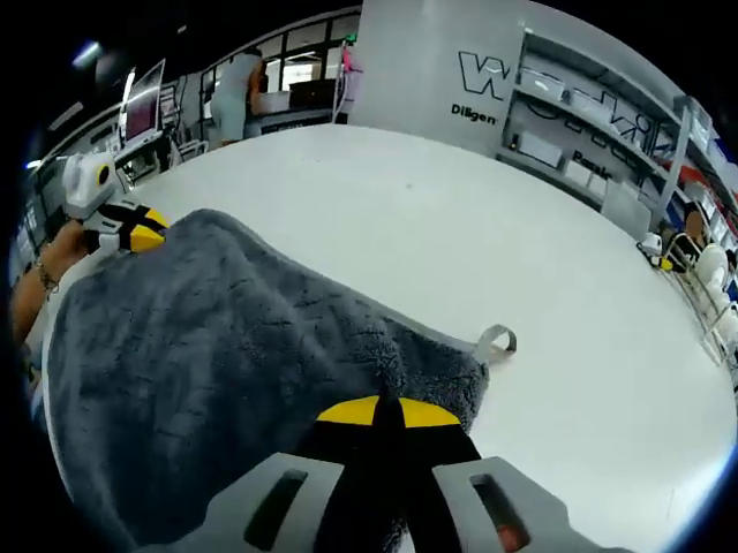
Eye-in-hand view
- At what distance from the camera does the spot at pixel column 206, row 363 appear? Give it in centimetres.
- The depth of the spot at pixel column 206, row 363 is 10.9 centimetres.
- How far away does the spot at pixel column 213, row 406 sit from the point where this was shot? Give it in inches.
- The depth of the spot at pixel column 213, row 406 is 3.7 inches.
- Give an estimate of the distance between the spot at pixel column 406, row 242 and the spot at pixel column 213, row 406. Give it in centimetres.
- As the crow flies, the spot at pixel column 406, row 242 to the spot at pixel column 213, row 406 is 21.4 centimetres.
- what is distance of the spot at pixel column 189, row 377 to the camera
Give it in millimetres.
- Measured from the camera, the spot at pixel column 189, row 377 is 99 millimetres away.
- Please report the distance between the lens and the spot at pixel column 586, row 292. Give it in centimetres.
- Relative to the camera, the spot at pixel column 586, row 292 sits at a depth of 22.4 centimetres.
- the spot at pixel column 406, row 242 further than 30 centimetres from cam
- no
